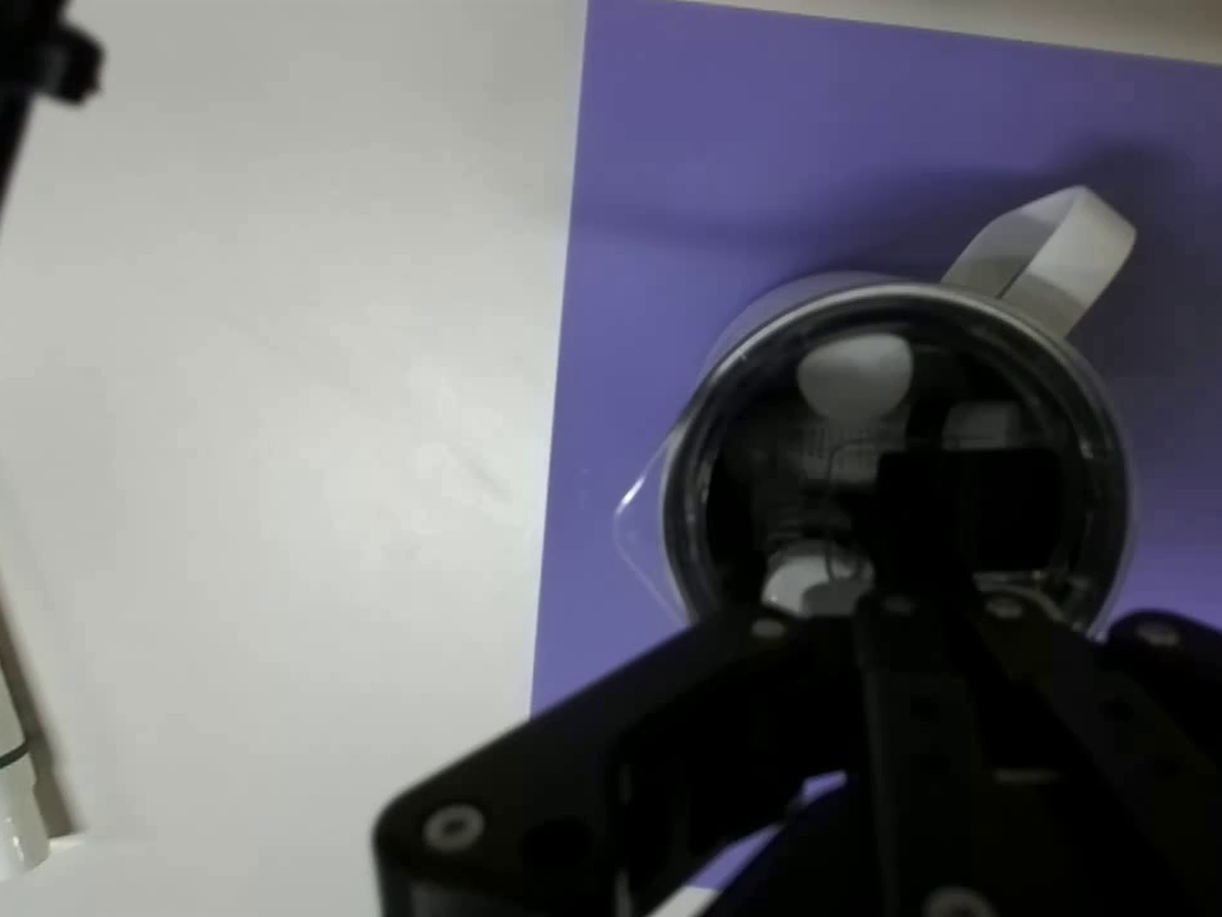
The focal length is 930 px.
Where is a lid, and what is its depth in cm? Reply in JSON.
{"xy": [830, 420], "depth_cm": 17.8}
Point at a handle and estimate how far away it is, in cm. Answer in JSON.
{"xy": [1073, 263], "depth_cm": 17.3}
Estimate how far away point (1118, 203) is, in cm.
25.3
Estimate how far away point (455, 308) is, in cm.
26.3
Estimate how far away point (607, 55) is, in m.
0.25
